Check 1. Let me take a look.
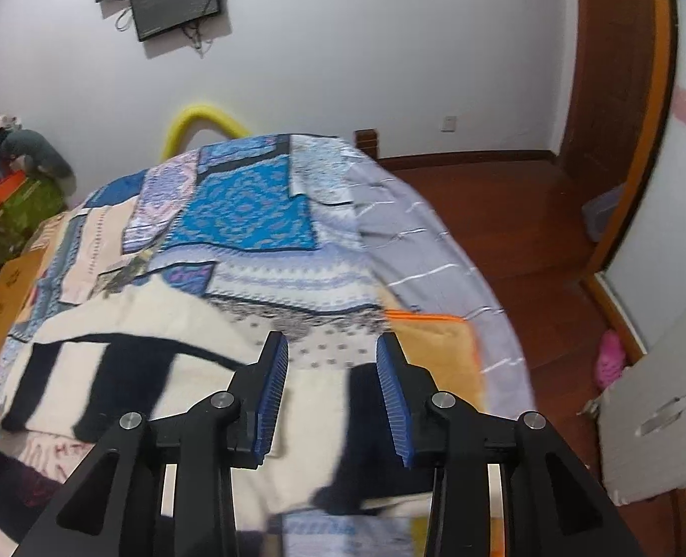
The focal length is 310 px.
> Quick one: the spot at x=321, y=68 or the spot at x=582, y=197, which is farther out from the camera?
the spot at x=582, y=197
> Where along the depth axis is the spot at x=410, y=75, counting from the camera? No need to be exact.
around 1246 millimeters
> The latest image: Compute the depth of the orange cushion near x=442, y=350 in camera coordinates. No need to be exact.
around 352 millimeters
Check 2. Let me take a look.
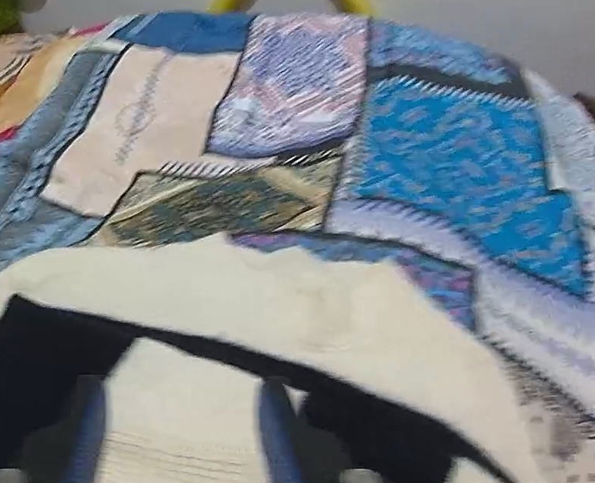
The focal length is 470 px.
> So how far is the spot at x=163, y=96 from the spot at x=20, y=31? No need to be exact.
around 1370 millimeters
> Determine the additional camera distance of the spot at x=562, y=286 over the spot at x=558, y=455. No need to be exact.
around 111 millimeters
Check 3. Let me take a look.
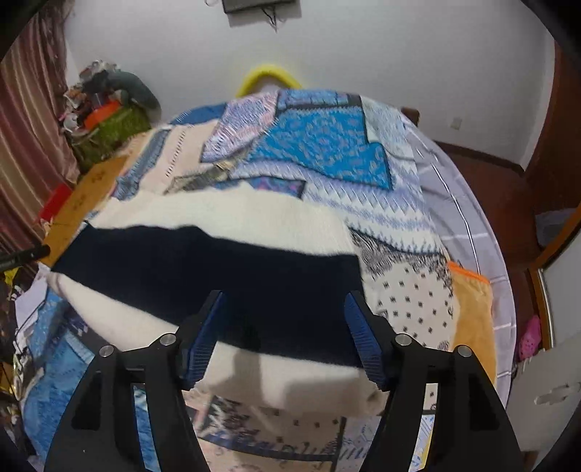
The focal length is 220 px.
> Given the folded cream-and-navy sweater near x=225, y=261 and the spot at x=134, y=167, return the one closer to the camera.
the folded cream-and-navy sweater near x=225, y=261
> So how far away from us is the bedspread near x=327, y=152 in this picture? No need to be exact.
around 395 millimeters
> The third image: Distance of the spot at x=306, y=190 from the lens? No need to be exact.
around 299 millimeters
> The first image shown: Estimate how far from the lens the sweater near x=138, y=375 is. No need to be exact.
around 253 millimeters
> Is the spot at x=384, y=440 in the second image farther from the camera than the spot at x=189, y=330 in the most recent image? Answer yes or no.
yes
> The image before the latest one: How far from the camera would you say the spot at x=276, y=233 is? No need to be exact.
around 366 millimeters
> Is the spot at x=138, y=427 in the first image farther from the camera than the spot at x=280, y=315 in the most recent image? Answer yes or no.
no
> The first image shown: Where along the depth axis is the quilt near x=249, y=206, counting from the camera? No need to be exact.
around 541 millimeters
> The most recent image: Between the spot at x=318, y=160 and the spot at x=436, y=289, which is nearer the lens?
the spot at x=436, y=289
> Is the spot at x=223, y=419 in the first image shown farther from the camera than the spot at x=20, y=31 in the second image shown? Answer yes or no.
no
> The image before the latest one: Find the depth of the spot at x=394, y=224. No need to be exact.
around 363 millimeters
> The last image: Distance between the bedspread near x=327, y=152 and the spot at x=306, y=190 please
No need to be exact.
around 147 millimeters
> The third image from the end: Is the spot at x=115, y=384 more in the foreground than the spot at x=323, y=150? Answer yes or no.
yes
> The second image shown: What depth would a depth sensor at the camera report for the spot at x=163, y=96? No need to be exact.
around 565 millimeters
